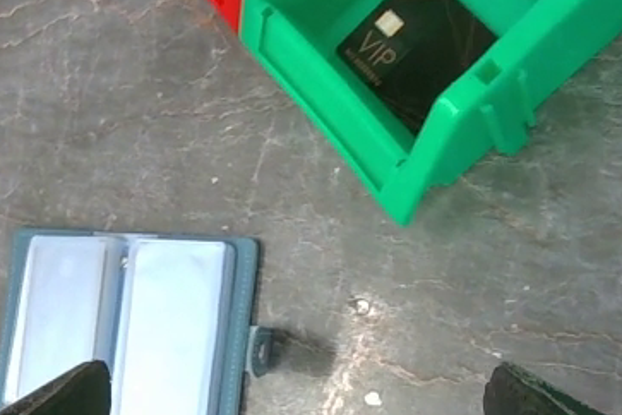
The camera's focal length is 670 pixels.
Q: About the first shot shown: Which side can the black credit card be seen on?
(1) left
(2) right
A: 2
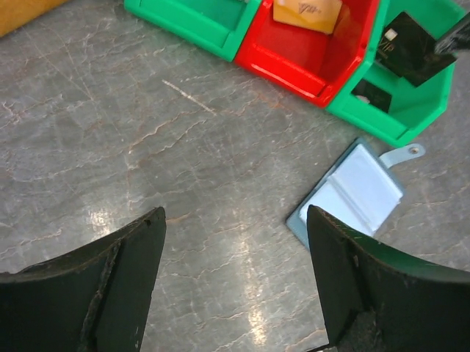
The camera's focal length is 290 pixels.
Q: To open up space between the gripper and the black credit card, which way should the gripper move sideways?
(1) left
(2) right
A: 1
